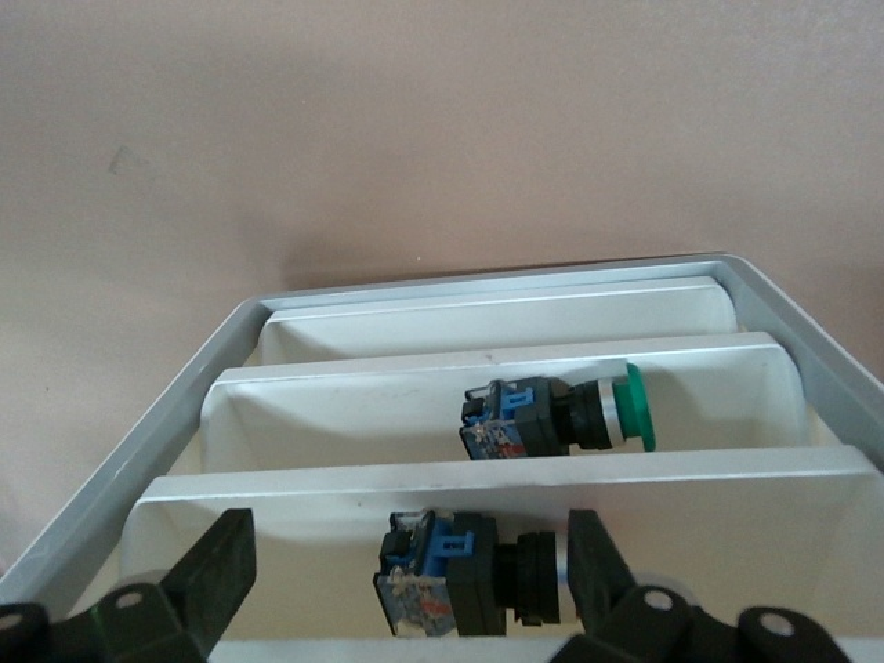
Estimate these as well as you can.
Q: Tell me how much farther the gripper must advance to line up with the green-capped button. Give it in cm. Leave out the unit.
A: 5.0
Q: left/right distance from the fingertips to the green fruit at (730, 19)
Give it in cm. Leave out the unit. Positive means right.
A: Green fruit not found
Q: would 10 cm of forward travel leave the gripper short of the uppermost drawer at (504, 321)
Yes or no?
A: Yes
